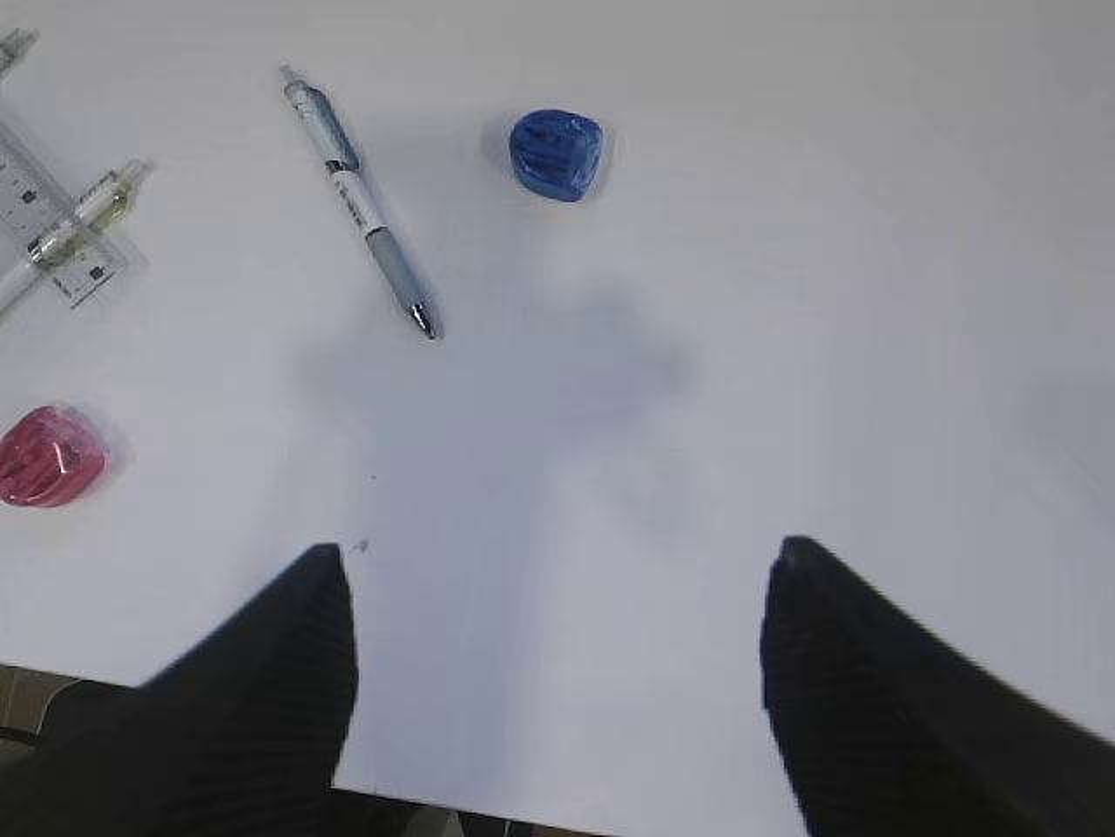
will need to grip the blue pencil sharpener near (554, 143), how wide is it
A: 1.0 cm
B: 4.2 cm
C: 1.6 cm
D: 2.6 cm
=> B
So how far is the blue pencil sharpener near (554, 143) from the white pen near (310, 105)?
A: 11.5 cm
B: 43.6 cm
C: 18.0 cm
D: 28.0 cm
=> A
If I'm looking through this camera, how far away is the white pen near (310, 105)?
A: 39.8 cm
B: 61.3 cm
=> A
